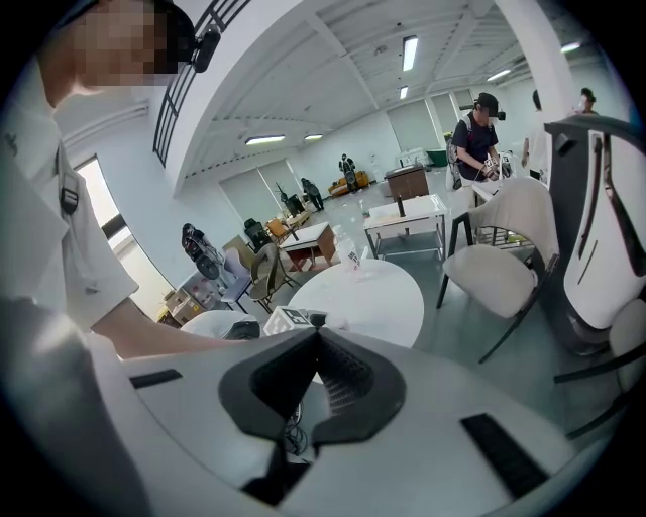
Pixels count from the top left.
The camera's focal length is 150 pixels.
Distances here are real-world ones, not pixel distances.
- So how far is the spot at pixel [353, 279] from the spot at pixel [211, 298]?
- About 10.8 feet
- Please determine whether the spot at pixel [353, 279] is closer to the camera than the spot at pixel [266, 201].
- Yes
- Judge whether the spot at pixel [211, 298] lies more than 4 feet away from the camera.
- Yes
